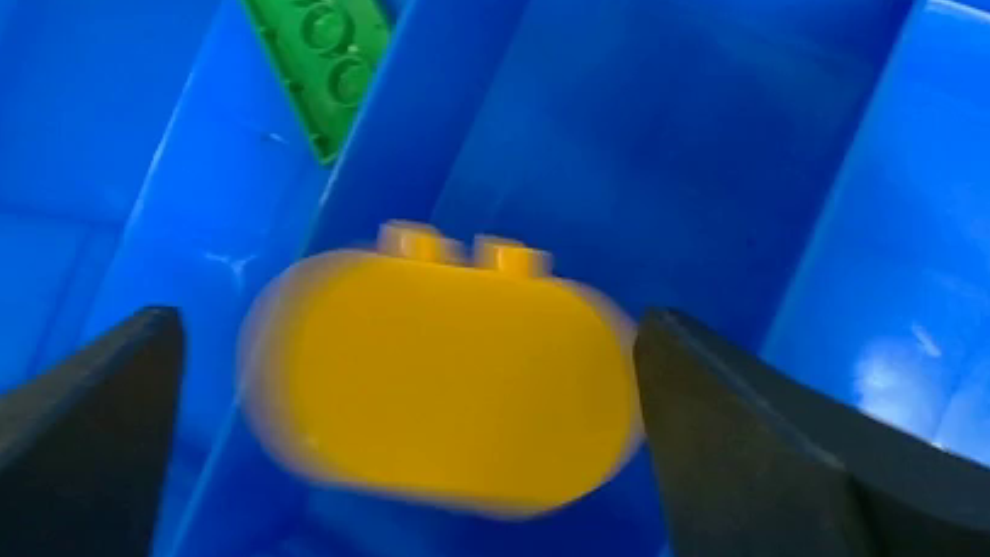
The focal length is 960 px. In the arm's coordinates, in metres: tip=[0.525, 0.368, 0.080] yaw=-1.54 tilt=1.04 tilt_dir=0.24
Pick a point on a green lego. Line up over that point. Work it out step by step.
Green lego: pixel (322, 27)
Spot straight below the gripper: (432, 331)
Error right in the picture: about -0.050 m
Error up in the picture: about 0.079 m
Picture right, in the arm's axes = (cos(yaw), sin(yaw)) = (cos(-1.54), sin(-1.54)) = (0.031, -1.000)
Picture up, in the arm's axes = (-sin(yaw), cos(yaw)) = (1.000, 0.031)
Move = error right * picture right + error up * picture up = -0.050 * (0.031, -1.000) + 0.079 * (1.000, 0.031) = (0.077, 0.052) m
Goal = tip + move = (0.525, 0.368) + (0.077, 0.052) = (0.602, 0.420) m
Length of the move = sqrt(0.077^2 + 0.052^2) = 0.093 m
Lined up before moving (within 0.02 m)? 0.093 >= 0.02, so no
